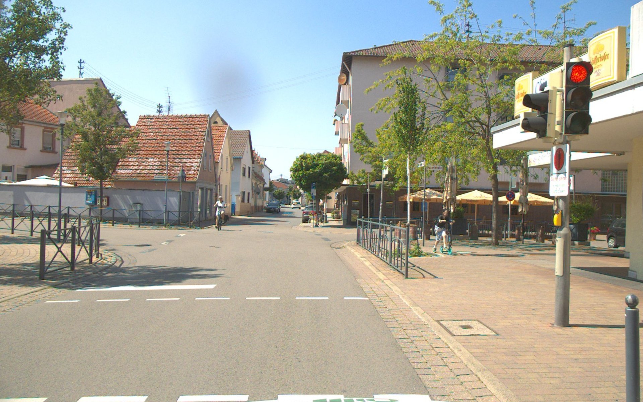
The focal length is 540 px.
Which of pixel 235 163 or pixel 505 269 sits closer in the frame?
pixel 505 269

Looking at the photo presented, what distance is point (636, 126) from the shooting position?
9489 millimetres

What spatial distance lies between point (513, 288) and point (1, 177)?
44374 mm

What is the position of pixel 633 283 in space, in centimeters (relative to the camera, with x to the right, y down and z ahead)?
(558, 148, 983)

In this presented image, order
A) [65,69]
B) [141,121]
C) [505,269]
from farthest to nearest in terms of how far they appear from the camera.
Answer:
1. [141,121]
2. [65,69]
3. [505,269]

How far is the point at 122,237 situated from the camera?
22997mm

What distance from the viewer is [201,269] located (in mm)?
12537

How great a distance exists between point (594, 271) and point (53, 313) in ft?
33.9

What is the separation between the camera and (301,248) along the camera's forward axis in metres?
18.6

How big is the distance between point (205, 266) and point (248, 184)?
50716 mm

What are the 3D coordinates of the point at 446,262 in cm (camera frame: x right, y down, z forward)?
(295, 151, 1336)

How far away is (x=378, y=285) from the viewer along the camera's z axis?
9.86 m

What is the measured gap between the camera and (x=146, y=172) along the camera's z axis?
126ft

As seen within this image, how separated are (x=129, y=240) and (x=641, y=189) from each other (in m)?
17.8

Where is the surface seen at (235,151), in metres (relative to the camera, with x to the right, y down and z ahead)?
(-9.71, -4.70, 57.77)

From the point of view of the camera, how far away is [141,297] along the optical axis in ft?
27.7

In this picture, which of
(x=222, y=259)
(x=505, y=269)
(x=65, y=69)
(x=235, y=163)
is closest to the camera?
(x=505, y=269)

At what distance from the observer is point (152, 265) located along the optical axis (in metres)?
13.7

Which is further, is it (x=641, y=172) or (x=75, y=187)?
(x=75, y=187)

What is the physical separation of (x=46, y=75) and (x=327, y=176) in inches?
1011

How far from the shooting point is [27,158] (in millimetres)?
44722

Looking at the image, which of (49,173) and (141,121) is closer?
(141,121)

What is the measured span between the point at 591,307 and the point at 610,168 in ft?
40.3
